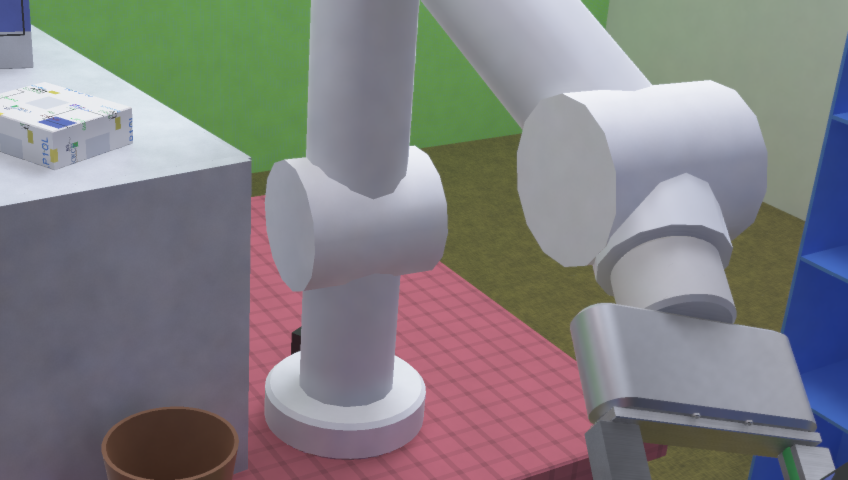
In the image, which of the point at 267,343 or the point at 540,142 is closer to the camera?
the point at 540,142

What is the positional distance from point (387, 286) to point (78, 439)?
0.855 feet

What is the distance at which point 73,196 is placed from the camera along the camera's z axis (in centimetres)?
74.0

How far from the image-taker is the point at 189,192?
2.602ft

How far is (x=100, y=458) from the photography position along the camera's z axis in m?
0.828

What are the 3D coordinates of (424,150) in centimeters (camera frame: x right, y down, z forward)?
(0.2, -31.5, 408.8)

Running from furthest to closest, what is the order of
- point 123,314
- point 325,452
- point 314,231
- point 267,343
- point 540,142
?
1. point 267,343
2. point 325,452
3. point 314,231
4. point 123,314
5. point 540,142

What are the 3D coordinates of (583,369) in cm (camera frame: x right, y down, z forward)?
(8.3, 6.7, 60.4)

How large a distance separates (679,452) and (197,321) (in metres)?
1.811

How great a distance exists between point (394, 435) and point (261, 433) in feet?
0.373

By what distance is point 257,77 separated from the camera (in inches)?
143.52

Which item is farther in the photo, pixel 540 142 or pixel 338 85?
pixel 338 85

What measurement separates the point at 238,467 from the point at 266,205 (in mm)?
209

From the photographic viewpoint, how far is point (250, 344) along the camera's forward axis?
1.103m

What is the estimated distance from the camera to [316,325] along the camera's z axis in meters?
0.930

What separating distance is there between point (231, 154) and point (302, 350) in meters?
0.205

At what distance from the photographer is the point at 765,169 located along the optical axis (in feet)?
2.283

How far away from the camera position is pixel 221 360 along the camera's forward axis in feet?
2.835

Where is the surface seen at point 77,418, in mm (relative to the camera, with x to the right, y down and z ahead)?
(-240, 124, 803)

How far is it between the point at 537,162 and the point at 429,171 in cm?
20.7

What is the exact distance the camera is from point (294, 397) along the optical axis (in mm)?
958

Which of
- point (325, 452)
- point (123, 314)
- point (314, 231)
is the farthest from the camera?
point (325, 452)
